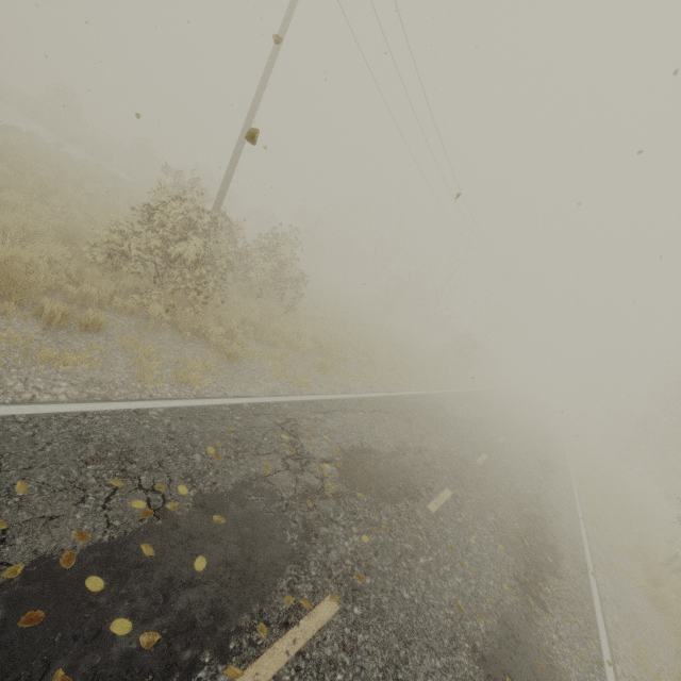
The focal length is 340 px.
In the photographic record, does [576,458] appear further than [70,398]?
Yes

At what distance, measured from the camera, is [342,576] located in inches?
168

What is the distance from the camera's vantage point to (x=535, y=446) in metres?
19.2

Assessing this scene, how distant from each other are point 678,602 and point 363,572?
1374 centimetres

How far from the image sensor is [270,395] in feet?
25.3

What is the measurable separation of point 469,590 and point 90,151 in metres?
31.2

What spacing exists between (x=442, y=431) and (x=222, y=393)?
8022mm

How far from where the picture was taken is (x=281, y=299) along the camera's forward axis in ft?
46.5

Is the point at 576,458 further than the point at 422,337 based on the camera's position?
No

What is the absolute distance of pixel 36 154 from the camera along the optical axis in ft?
44.0

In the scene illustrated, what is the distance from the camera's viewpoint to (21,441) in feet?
11.8

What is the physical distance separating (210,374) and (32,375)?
293 cm

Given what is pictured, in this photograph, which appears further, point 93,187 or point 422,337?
point 422,337

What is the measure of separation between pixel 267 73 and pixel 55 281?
9.09m

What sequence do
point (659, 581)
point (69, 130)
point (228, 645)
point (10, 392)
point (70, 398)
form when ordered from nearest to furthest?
point (228, 645)
point (10, 392)
point (70, 398)
point (659, 581)
point (69, 130)

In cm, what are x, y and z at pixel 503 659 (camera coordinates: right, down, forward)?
(222, 433, 462)

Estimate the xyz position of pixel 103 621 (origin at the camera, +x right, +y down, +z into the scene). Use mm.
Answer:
(-1850, 2199, 2660)

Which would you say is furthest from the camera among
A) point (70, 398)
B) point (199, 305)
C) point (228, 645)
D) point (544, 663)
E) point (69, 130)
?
point (69, 130)

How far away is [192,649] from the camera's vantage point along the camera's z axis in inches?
111

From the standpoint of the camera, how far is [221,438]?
531 centimetres
